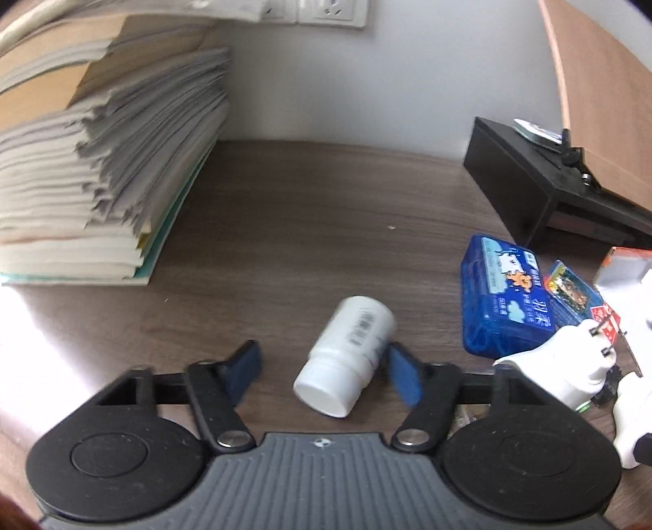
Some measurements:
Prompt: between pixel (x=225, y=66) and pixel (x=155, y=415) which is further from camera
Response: pixel (x=225, y=66)

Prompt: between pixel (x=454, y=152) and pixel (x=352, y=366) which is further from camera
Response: pixel (x=454, y=152)

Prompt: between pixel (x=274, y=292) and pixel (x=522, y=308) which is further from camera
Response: pixel (x=274, y=292)

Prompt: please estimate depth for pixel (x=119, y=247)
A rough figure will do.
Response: roughly 0.17 m

